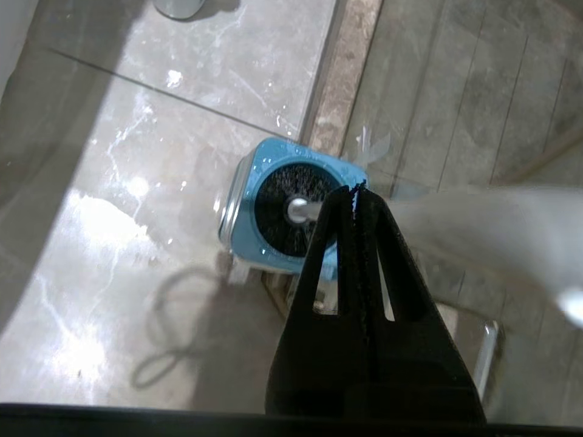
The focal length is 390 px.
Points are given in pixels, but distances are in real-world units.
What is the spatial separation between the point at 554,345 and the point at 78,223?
2.266 feet

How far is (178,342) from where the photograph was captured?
47.5 cm

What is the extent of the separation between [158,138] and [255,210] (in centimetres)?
21.0

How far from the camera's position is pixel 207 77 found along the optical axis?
47.4cm

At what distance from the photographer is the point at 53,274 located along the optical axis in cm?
43.5

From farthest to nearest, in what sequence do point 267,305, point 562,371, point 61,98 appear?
point 562,371 → point 267,305 → point 61,98

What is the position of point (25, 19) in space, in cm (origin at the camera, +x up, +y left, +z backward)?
(20.6, 27.4, -41.9)

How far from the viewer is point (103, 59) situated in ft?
1.46

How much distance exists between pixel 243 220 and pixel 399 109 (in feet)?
0.99

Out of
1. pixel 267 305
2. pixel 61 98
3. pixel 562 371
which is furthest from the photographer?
pixel 562 371

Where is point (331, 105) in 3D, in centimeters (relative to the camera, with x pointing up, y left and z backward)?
(13.3, -4.8, -46.3)

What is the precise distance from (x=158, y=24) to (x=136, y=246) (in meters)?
0.26

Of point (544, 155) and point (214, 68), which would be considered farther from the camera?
point (544, 155)

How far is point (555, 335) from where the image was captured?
23.31 inches

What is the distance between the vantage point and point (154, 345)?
46.8 cm

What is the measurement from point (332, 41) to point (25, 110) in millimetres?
348

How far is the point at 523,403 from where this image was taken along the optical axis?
1.888 ft

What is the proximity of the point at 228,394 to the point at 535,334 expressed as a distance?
464 millimetres

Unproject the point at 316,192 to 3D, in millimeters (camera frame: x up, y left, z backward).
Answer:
(22, -21, -330)

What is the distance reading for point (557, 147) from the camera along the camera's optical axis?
592 mm

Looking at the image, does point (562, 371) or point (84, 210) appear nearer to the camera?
point (84, 210)

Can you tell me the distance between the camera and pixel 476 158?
54.9 cm
